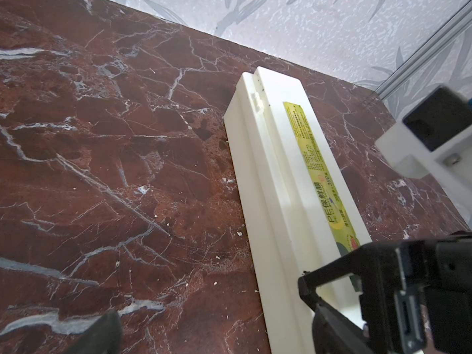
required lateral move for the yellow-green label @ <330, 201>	right
